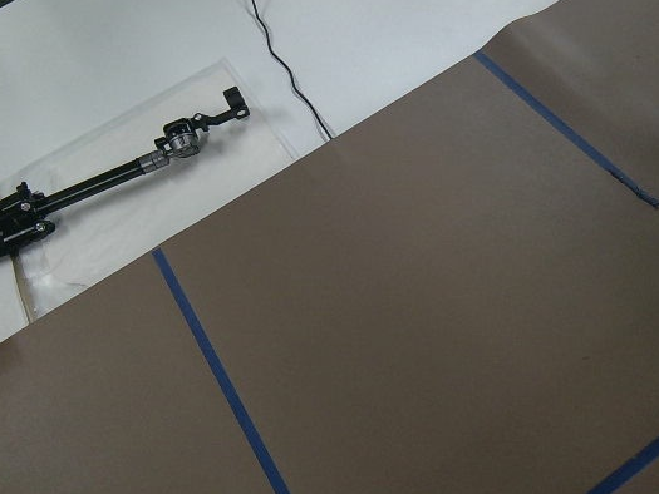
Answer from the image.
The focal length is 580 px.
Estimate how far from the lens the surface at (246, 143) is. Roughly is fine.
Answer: Roughly 77 cm from the viewpoint.
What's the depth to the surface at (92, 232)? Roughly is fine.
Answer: The depth is 75 cm.
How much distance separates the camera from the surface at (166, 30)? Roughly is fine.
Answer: 91 cm from the camera.
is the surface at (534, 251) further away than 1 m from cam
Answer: nope
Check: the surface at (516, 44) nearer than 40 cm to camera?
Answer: nope
